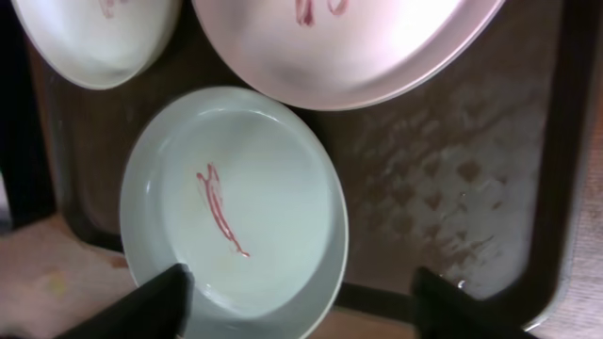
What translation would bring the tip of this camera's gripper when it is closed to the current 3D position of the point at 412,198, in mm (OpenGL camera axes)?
(69, 17, -91)

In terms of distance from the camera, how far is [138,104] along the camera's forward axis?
26.5 centimetres

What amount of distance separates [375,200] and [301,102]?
0.255 feet

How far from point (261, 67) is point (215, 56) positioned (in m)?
0.050

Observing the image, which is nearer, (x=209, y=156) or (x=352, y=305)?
(x=352, y=305)

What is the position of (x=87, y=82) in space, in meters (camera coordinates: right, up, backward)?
(-0.181, 0.074, -0.260)

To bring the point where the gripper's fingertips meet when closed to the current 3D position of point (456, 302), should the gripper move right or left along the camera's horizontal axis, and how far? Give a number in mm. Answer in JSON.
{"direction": "right", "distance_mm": 36}

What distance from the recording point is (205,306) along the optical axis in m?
0.248

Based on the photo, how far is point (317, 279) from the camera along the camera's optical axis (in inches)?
8.27

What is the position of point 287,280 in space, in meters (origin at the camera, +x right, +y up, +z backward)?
(-0.008, -0.082, -0.223)

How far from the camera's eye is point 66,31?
275 mm

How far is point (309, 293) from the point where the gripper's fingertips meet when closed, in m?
0.128

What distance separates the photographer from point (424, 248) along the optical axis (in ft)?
0.614

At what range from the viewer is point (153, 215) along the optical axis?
0.842 feet

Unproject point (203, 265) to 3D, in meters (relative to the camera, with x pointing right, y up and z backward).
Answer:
(-0.079, -0.080, -0.252)

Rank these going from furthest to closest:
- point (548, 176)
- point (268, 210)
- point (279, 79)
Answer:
point (268, 210) → point (279, 79) → point (548, 176)

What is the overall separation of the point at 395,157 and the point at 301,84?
0.075 metres

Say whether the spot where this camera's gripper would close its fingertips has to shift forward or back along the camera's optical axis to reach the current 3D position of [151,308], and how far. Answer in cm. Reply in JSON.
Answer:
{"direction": "back", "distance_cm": 2.2}

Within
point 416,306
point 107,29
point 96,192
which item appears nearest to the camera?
point 416,306

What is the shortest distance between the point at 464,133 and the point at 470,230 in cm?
5.6

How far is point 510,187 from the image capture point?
0.165 metres

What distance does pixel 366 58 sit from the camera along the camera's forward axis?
0.181m

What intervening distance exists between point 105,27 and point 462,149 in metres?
0.293

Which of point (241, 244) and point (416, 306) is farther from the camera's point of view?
point (241, 244)

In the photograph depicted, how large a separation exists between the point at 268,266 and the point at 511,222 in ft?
0.524

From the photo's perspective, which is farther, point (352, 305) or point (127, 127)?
point (127, 127)

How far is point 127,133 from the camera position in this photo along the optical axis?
0.902 feet
